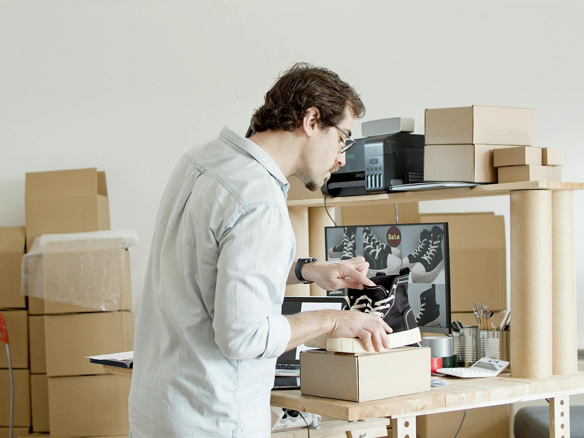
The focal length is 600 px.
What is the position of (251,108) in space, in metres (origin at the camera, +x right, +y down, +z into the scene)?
(-0.25, -0.66, 3.64)

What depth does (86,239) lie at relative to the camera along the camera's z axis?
3116 mm

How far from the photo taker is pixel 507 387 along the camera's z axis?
1595mm

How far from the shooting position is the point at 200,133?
364 cm

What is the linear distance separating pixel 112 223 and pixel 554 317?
262 cm

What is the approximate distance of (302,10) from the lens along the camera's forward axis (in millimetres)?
3657

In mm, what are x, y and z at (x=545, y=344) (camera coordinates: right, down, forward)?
(712, 351, 1713)

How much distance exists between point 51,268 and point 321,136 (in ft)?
7.29

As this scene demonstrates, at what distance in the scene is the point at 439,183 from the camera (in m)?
1.82

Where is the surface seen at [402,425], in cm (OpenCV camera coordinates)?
(27, 50, 147)

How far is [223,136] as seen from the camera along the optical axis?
4.06 feet

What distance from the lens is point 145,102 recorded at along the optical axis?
12.0ft

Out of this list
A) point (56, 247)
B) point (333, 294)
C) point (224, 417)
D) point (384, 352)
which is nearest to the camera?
point (224, 417)

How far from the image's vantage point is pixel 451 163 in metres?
1.84

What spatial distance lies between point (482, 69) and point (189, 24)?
5.79 ft

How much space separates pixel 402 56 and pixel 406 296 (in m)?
2.34

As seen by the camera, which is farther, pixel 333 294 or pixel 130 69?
pixel 130 69

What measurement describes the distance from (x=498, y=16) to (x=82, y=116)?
2.54m

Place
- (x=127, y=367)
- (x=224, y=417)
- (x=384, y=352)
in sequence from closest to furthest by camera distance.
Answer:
(x=224, y=417)
(x=384, y=352)
(x=127, y=367)

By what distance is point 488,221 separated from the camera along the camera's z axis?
307 cm

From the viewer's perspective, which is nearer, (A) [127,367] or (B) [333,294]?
(A) [127,367]

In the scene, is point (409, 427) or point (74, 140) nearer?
point (409, 427)

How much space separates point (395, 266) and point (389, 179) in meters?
0.29
